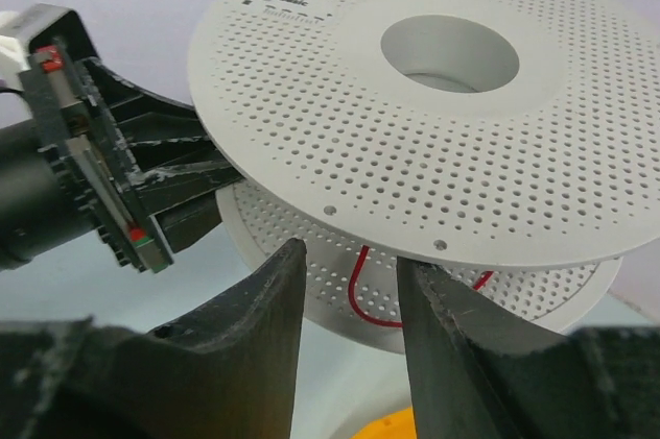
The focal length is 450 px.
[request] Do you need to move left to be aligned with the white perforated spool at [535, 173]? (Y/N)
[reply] N
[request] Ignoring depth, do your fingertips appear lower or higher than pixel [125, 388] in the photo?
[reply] higher
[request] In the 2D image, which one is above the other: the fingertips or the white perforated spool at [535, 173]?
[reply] the white perforated spool at [535, 173]
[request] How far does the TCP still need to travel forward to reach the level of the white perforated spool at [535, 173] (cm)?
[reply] 1.0 cm
